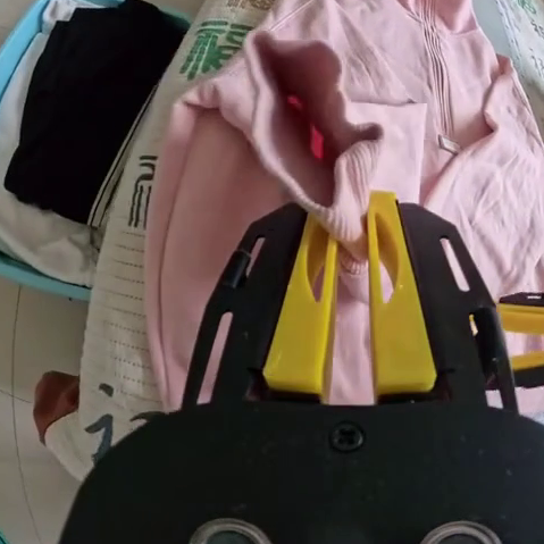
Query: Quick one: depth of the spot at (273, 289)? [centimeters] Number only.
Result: 8.8
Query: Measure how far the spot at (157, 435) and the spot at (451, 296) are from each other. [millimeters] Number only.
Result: 75
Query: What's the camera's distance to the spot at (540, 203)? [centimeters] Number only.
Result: 35.9
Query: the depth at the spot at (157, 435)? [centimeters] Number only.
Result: 6.1
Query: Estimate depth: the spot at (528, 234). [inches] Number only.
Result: 13.6
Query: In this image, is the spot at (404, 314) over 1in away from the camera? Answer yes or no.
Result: Yes
